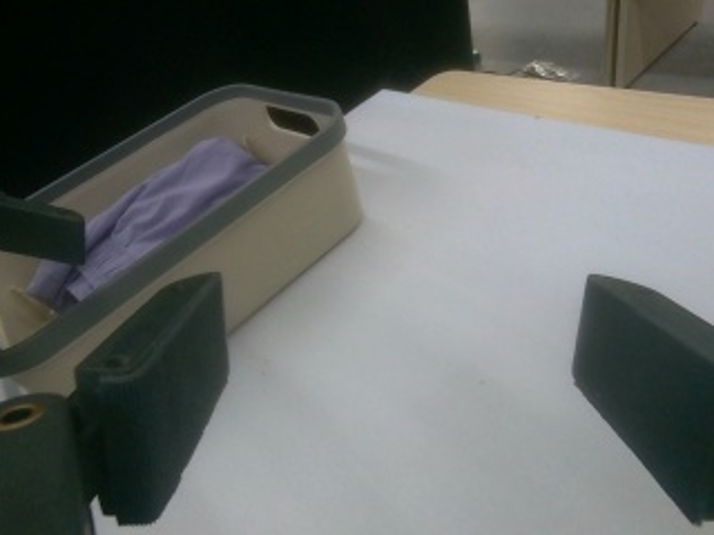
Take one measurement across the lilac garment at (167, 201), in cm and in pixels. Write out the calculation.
True span ≈ 20.9 cm
Edges: (34, 295), (242, 150)
Span in the image = √((242 − 34)² + (295 − 150)²) = 254 px
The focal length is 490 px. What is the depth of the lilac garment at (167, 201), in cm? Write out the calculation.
Depth = focal length × true span / span in the image = 490 × 20.9 / 254 = 40.3 cm
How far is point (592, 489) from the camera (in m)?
0.203
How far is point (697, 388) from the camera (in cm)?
6.7
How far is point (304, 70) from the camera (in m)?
1.312
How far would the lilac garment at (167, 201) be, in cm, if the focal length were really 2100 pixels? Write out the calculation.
Depth = focal length × true span / span in the image = 2100 × 20.9 / 254 = 172.8 cm
